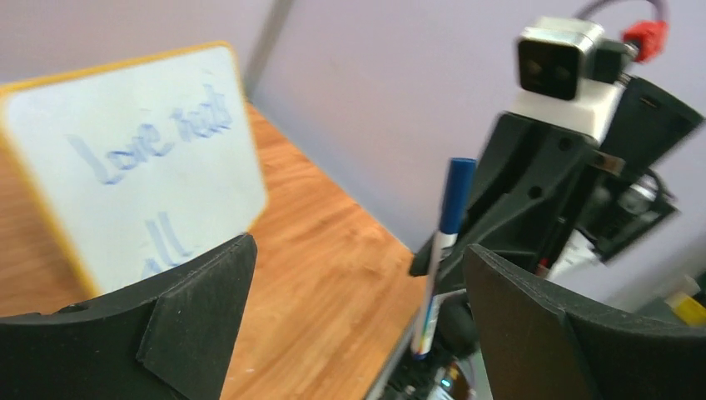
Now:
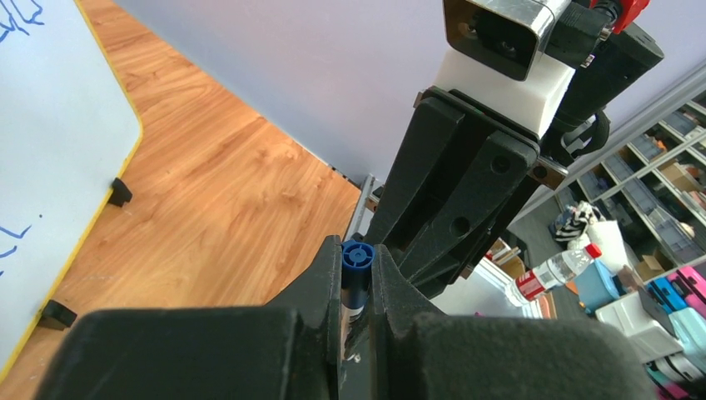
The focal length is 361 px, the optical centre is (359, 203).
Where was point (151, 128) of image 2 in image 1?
[273, 202]
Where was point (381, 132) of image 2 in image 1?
hidden
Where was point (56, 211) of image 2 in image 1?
[207, 245]
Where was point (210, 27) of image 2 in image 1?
[326, 134]
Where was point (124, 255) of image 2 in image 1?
hidden
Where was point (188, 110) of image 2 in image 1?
[301, 193]
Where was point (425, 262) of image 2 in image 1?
moved
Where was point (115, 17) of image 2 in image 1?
[263, 127]
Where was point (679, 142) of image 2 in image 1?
out of view
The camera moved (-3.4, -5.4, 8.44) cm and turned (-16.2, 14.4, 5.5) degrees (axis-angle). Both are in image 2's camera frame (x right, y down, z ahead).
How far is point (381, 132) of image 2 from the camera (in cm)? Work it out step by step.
Match in image 1: hidden, so can't triangulate
Depth ≈ 77.5 cm
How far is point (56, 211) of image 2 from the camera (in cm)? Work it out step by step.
Match in image 1: (207, 245)
Lens distortion: small
With the camera's turn undone = (207, 245) rotated by (16.2, -14.4, -5.5) degrees = (85, 162)
Shift in y = 162 - 211 = -49 px
Pixels from centre = 162 - 203 = -41 px
Depth = (focal length · move down - pixels from centre · move ahead) / shift = (361 · (-5.4) - (-41) · 8.44) / (-49) = (-1949.4 - (-346.04)) / (-49) = -1603.36 / (-49) = 32.7 cm
